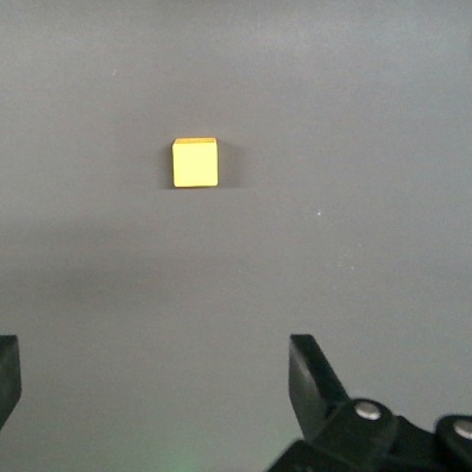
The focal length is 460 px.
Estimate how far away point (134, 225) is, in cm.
60.0
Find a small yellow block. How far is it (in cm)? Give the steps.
Location: (194, 153)
Edge pixels: (194, 139), (196, 186)
Apparent size = √((196 − 194)² + (186 − 139)²) = 47 px
Physical size ≈ 5.4 cm
Depth = focal length × physical size ÷ apparent size = 460 × 5.4 ÷ 47 = 52.9 cm
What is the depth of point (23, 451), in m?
0.69
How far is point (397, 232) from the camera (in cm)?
58.1
